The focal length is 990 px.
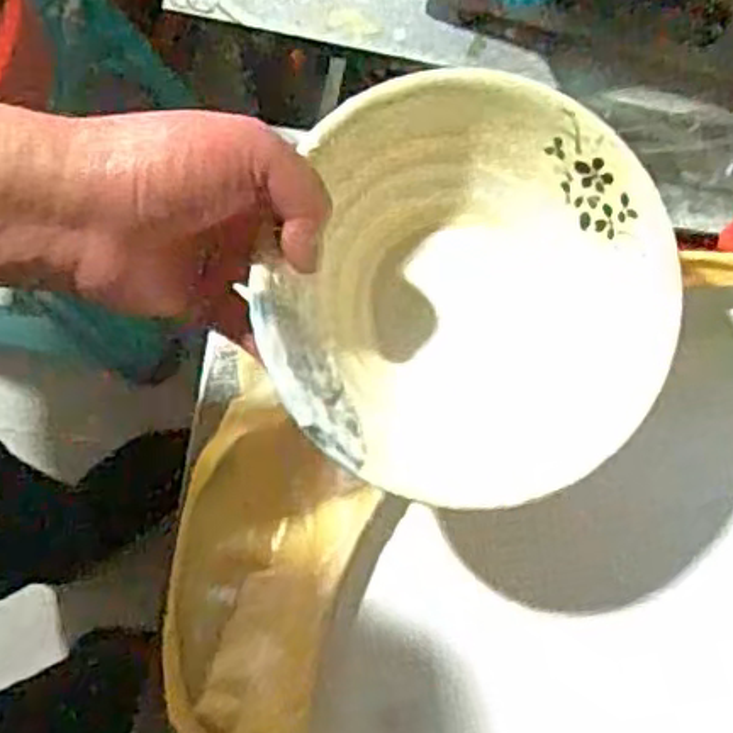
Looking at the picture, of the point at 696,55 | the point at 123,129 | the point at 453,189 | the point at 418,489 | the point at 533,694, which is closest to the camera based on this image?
the point at 123,129

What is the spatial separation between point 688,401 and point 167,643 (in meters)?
0.30

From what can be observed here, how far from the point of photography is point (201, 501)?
0.52m

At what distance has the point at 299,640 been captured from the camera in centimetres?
49.3

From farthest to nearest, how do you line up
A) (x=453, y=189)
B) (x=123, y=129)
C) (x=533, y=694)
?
(x=533, y=694) > (x=453, y=189) > (x=123, y=129)

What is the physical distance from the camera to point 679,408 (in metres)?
0.51

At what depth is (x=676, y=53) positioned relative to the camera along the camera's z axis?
0.57 metres

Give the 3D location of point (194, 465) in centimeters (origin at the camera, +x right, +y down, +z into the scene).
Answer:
(-9.0, 5.2, 51.7)

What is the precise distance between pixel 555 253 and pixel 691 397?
0.437 feet

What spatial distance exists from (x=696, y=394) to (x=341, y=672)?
229 millimetres

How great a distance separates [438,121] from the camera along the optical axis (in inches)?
15.94

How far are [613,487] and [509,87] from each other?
0.22 m

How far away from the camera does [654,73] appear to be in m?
0.59

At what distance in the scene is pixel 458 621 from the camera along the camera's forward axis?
0.47 m

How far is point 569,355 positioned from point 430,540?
12.2cm

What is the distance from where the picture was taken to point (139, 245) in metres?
0.36

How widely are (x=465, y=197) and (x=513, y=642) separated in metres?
0.21

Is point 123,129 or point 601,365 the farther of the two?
point 601,365

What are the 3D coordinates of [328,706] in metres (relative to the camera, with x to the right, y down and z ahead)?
(-0.018, 0.165, 0.483)

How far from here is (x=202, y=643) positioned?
50.9cm

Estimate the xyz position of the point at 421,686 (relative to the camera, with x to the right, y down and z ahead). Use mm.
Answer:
(27, 154, 478)

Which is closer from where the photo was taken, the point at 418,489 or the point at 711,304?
the point at 418,489

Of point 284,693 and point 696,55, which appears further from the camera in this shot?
point 696,55
